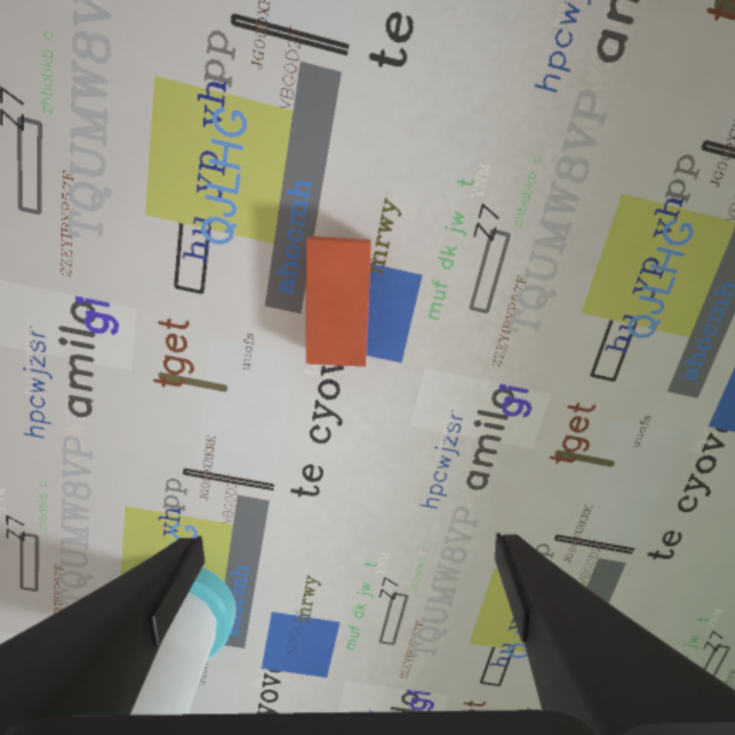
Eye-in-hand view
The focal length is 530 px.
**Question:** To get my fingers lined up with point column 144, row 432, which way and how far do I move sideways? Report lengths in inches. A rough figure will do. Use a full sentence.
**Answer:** Seen from the wrist camera, point column 144, row 432 is offset from the fingertips by 7 inches left.

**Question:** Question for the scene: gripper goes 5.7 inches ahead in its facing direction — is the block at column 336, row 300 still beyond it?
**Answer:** yes

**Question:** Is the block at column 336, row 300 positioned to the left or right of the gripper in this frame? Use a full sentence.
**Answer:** The block at column 336, row 300 is positioned to the gripper's left.

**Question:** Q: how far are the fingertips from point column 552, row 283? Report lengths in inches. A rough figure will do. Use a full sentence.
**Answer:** The distance separating point column 552, row 283 from the fingertips is 11 inches.

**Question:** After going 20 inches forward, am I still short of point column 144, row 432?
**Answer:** no

